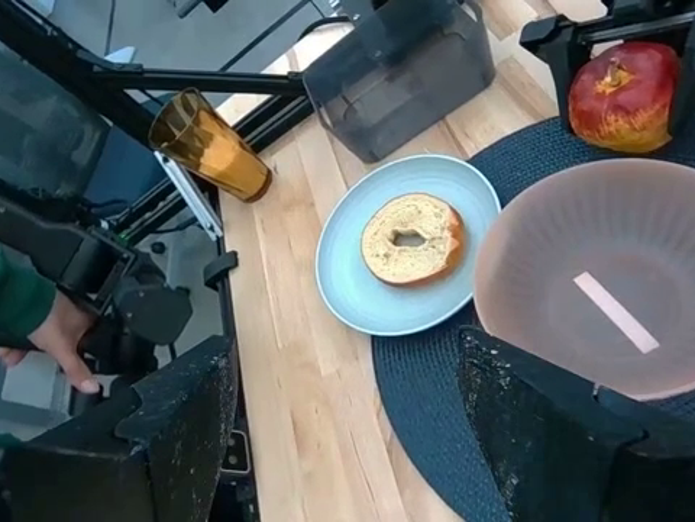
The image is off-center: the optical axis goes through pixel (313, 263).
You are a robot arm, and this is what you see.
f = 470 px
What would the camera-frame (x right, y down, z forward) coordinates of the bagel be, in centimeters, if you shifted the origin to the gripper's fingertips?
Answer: (9.3, -4.5, 35.6)
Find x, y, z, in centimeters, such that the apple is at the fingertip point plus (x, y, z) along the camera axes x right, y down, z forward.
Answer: (22.1, -14.0, 22.9)
